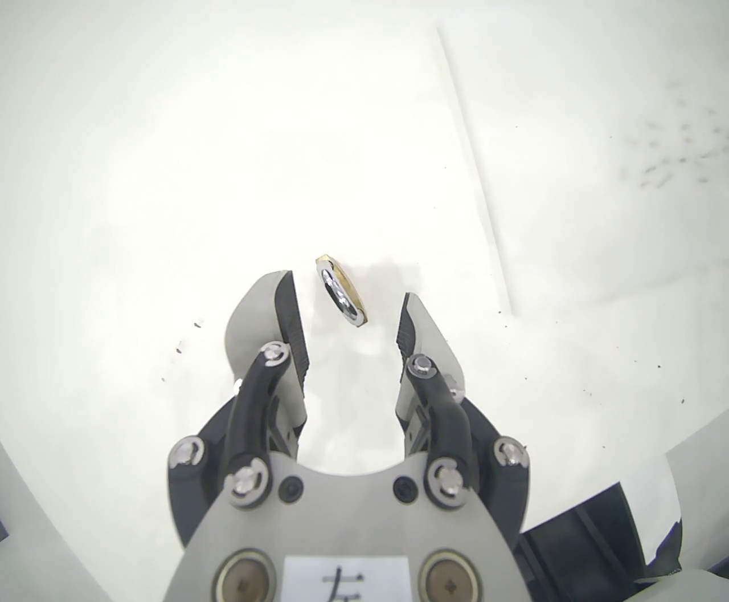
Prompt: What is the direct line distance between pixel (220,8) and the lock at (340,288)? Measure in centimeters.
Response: 20.4 cm

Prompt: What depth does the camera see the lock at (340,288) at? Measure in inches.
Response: 5.8 in

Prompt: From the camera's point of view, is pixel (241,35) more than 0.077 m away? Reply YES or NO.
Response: YES

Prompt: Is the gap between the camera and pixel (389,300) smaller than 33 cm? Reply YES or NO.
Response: YES

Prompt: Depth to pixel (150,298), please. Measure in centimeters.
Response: 18.6 cm

